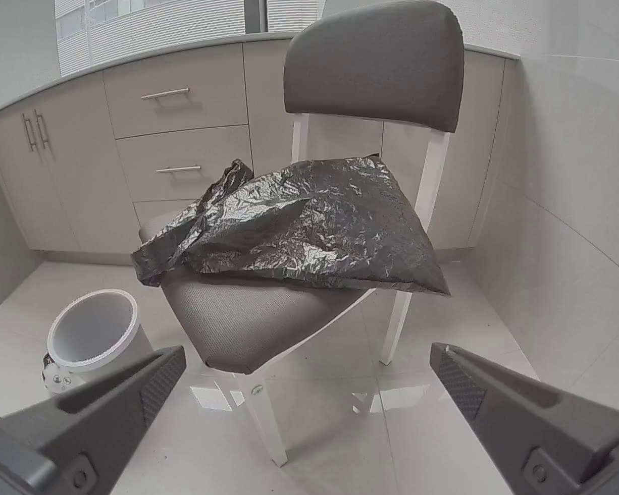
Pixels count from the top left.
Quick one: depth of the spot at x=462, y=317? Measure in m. The estimated depth of the spot at x=462, y=317 from the camera is 0.808 meters.
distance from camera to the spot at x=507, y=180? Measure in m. The spot at x=507, y=180 has a depth from the camera of 0.708 meters.
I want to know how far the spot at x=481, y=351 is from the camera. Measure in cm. From the viewpoint of this photo, the spot at x=481, y=351 is 69.5 centimeters away.
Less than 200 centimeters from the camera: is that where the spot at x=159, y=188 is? yes
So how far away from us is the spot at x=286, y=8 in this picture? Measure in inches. The spot at x=286, y=8 appears at a camera distance of 31.7 inches.
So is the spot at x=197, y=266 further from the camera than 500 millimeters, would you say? no
